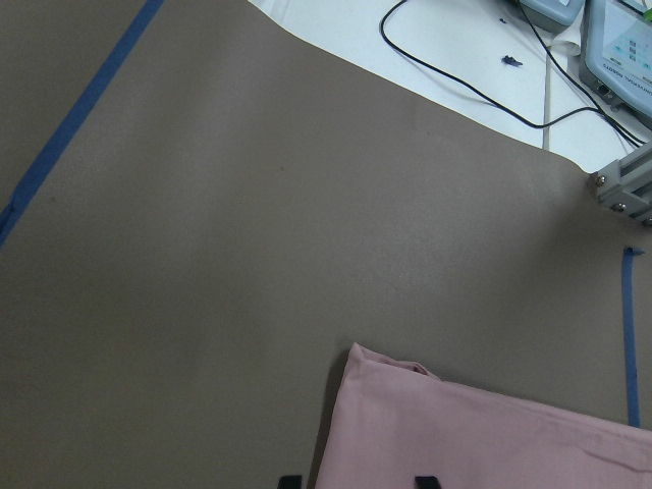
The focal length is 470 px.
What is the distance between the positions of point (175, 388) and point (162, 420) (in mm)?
15

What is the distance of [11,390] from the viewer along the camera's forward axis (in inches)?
8.33

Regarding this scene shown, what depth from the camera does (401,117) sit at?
358 mm

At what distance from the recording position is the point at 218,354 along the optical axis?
9.73 inches

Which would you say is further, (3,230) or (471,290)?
(471,290)

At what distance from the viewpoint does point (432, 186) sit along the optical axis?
0.341 meters

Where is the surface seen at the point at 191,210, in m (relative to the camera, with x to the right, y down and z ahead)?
(-0.078, -0.021, 0.274)

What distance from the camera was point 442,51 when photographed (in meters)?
0.573

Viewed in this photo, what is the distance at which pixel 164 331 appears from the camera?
9.56 inches

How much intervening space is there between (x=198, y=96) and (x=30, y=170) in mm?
109

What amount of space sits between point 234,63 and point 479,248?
0.213 metres

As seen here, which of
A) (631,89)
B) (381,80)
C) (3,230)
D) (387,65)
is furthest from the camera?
(631,89)

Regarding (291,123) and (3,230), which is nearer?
(3,230)

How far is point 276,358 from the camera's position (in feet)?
0.842

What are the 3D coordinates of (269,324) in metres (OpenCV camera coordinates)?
(-0.032, 0.043, 0.262)

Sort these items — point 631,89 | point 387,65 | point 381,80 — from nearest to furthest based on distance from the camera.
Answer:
1. point 381,80
2. point 387,65
3. point 631,89

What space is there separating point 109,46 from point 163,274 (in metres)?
0.158

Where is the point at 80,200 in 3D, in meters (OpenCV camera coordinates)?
(-0.133, -0.025, 0.256)

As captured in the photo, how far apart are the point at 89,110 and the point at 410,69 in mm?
374

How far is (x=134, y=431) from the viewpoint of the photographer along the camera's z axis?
22.1cm

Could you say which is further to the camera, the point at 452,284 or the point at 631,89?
the point at 631,89

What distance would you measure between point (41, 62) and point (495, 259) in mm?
316

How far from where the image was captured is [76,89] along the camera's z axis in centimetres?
28.1
